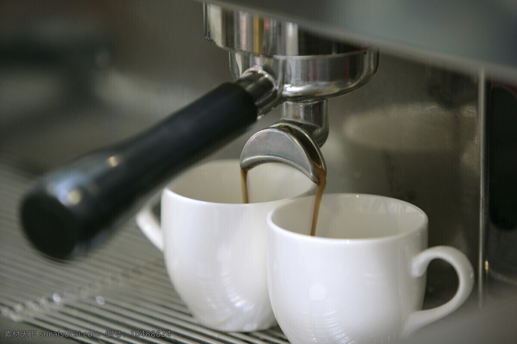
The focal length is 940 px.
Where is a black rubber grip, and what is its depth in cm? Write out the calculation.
Pixel: (127, 173)
Edge pixels: (28, 238), (250, 95)
Apparent size = √((250 − 28)² + (238 − 95)²) = 264 px
Actual size ≈ 8.4 cm
Depth = focal length × actual size / apparent size = 940 × 8.4 / 264 = 29.9 cm
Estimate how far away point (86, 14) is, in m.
0.554
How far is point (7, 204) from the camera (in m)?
0.564
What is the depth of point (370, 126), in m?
0.443
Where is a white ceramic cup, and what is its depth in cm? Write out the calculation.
Pixel: (222, 240)
Edge pixels: (214, 328), (229, 160)
Apparent size = √((229 − 214)² + (328 − 160)²) = 169 px
Actual size ≈ 7.7 cm
Depth = focal length × actual size / apparent size = 940 × 7.7 / 169 = 42.8 cm
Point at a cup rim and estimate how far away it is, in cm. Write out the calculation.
Pixel: (344, 240)
Edge pixels: (267, 225), (427, 223)
Apparent size = √((427 − 267)² + (225 − 223)²) = 160 px
Actual size ≈ 6.4 cm
Depth = focal length × actual size / apparent size = 940 × 6.4 / 160 = 37.6 cm
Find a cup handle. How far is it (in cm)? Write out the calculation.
Pixel: (461, 290)
Edge pixels: (410, 333), (457, 249)
Apparent size = √((457 − 410)² + (333 − 249)²) = 96 px
Actual size ≈ 3.9 cm
Depth = focal length × actual size / apparent size = 940 × 3.9 / 96 = 38.2 cm
